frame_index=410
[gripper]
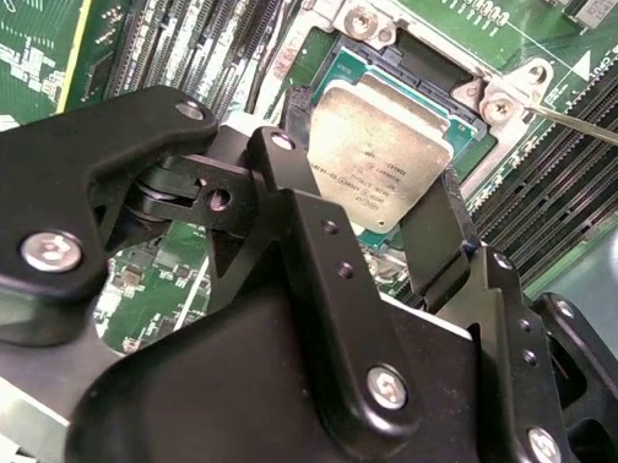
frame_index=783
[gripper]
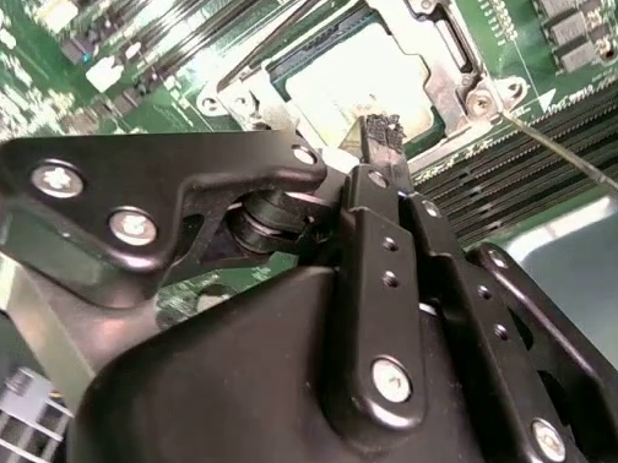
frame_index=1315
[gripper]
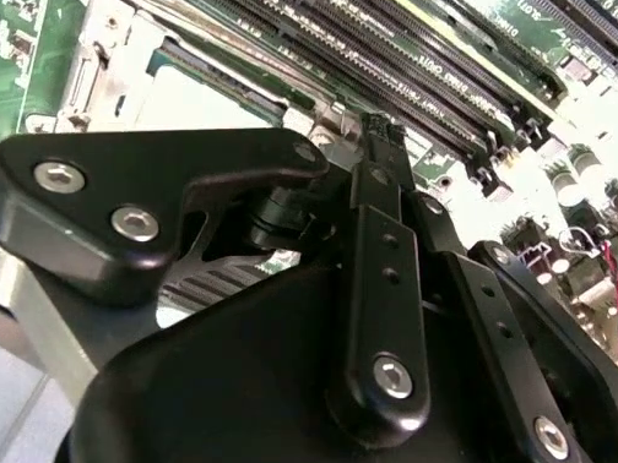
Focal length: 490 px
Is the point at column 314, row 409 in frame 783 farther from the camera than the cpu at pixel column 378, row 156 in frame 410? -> no
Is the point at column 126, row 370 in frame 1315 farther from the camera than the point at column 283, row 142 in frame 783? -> no
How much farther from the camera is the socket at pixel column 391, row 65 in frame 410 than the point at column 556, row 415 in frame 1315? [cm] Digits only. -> 5.7
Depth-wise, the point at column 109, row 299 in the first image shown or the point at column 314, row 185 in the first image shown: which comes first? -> point at column 314, row 185 in the first image shown
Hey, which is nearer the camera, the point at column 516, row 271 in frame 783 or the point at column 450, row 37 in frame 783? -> point at column 516, row 271 in frame 783
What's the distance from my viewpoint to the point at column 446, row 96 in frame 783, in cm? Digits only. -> 16.5
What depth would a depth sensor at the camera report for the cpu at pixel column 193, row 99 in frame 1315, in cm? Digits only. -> 14.9
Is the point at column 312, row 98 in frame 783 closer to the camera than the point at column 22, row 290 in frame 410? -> no
